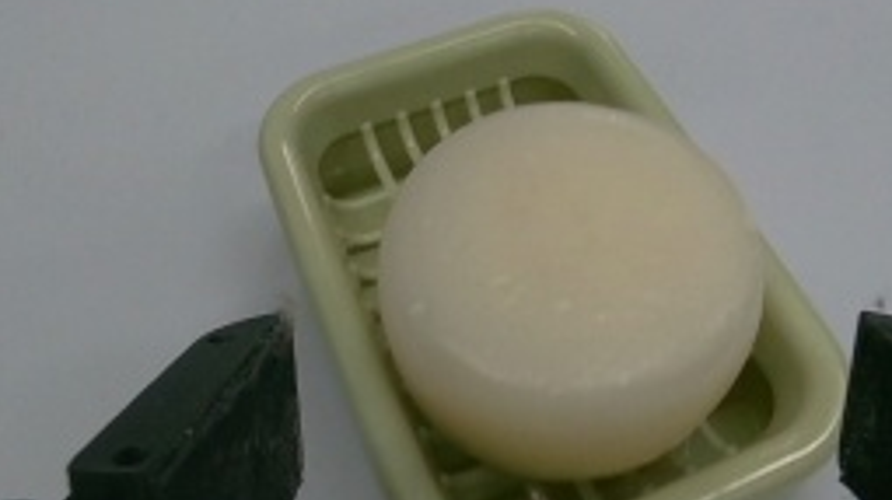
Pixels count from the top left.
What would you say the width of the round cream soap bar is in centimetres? 6.7 centimeters
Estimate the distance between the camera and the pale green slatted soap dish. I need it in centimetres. 17.1 centimeters
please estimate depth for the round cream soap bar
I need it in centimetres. 12.8 centimeters
